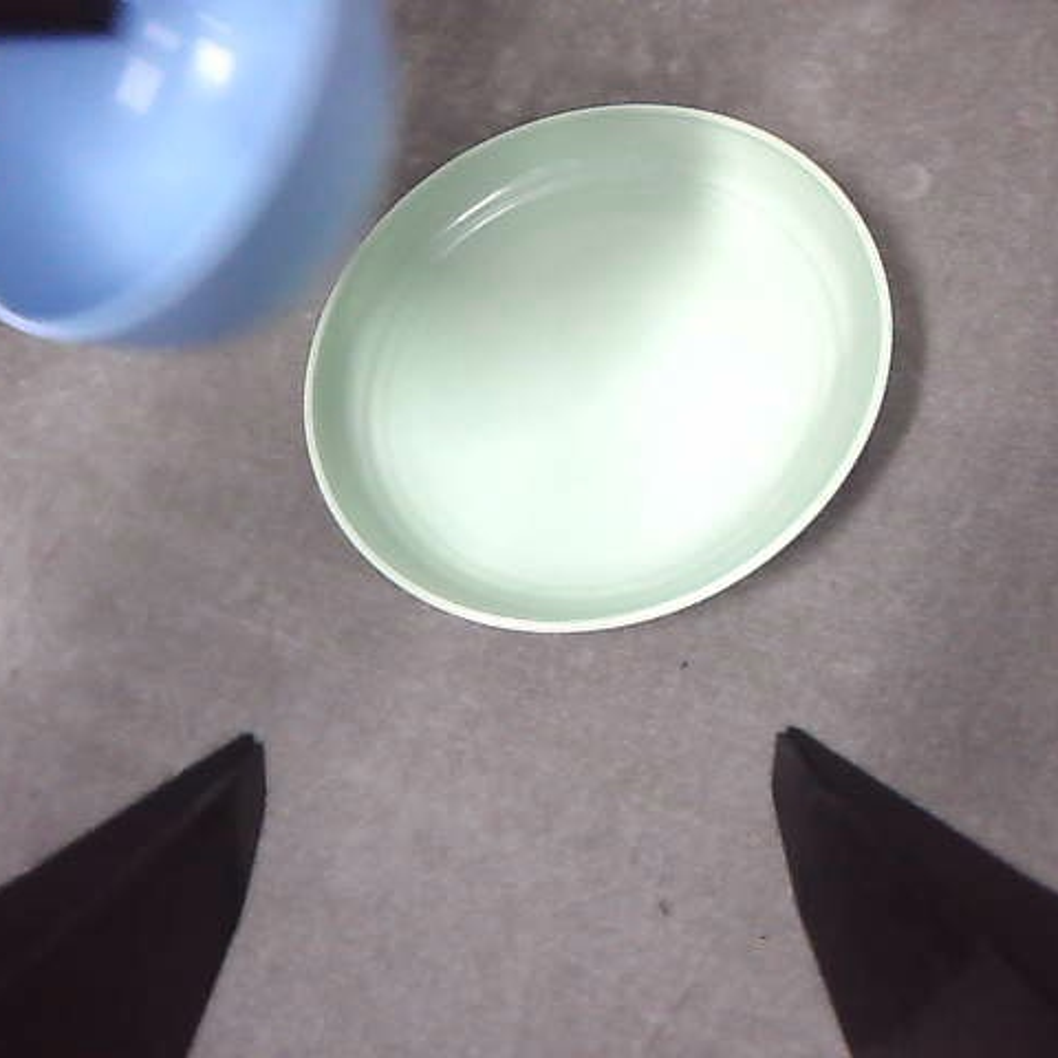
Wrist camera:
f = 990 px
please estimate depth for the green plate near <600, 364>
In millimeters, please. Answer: 353 mm
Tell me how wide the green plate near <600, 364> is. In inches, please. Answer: 7.7 in
